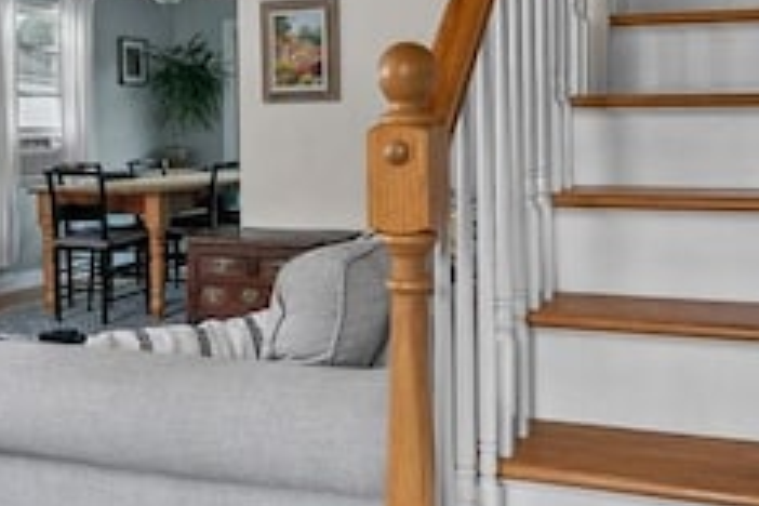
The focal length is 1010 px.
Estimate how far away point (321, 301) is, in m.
1.94
